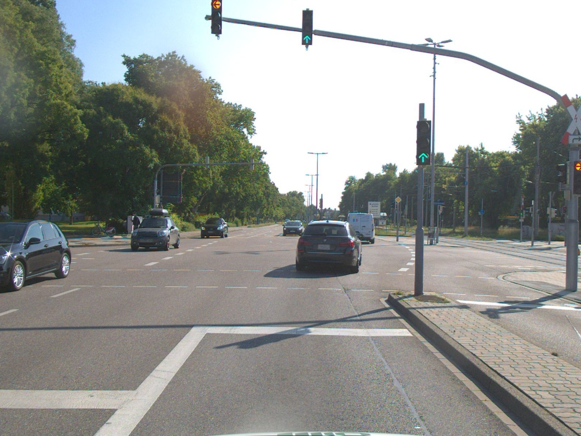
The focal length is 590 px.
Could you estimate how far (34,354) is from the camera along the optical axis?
6.54m

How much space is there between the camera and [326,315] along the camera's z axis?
942 centimetres

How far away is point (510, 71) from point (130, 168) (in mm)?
34149

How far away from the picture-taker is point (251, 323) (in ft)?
28.0

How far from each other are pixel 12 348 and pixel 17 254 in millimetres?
6356

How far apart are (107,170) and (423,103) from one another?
3779 cm

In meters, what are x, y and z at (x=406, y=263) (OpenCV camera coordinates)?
(4.27, 1.59, 21.56)

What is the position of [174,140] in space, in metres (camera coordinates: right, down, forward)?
(-9.23, -5.89, 46.86)

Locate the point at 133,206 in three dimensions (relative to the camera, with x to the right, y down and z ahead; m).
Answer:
(-12.92, -0.86, 48.42)

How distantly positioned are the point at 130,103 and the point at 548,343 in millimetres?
42626

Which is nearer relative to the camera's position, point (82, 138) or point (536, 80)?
point (536, 80)

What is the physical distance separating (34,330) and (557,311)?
28.7ft

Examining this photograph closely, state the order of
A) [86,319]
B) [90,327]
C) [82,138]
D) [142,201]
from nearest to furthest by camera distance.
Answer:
1. [90,327]
2. [86,319]
3. [82,138]
4. [142,201]

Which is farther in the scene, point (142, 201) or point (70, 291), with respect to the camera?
point (142, 201)

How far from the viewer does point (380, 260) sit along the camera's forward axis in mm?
22360

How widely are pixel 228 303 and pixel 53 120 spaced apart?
41642mm

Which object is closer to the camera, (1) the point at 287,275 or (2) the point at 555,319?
(2) the point at 555,319

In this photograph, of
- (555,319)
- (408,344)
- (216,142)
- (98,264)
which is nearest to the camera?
(408,344)

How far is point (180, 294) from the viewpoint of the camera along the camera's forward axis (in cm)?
1156

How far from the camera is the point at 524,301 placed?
11.9m

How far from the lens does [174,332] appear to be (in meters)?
7.85

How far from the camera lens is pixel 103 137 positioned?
4347 centimetres

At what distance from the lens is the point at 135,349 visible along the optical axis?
22.3 feet
